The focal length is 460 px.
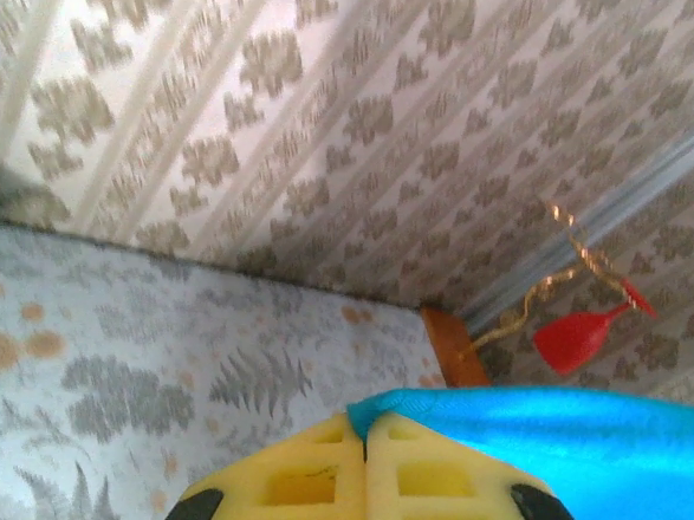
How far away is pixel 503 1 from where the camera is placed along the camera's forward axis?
0.494 meters

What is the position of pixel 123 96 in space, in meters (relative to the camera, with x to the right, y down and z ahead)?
(-0.215, -0.157, 0.446)

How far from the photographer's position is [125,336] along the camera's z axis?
501 millimetres

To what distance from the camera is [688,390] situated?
73.4cm

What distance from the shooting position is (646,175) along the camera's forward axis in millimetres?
827

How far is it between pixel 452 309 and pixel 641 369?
0.372 meters

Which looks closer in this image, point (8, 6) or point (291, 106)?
point (8, 6)

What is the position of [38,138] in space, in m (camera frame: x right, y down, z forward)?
(-0.299, -0.117, 0.451)

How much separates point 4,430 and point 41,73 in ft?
1.002

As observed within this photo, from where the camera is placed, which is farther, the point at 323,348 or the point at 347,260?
the point at 347,260

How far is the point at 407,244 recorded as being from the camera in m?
0.779

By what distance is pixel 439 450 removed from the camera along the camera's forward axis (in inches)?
2.86

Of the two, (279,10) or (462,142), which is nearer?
(279,10)

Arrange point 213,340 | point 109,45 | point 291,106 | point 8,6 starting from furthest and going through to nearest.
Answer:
point 213,340 > point 291,106 > point 109,45 > point 8,6

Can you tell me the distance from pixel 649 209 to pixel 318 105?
2.220 feet

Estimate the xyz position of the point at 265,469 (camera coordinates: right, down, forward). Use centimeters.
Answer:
(-1.2, 3.2, 6.9)

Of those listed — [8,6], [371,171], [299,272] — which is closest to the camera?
[8,6]

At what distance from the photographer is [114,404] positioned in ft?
1.460

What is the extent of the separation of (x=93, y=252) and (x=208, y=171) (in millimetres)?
166

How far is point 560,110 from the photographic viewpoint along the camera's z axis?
2.133ft

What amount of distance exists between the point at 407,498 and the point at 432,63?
539mm

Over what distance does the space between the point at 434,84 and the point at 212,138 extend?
0.267 m

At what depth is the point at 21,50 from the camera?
0.392 m
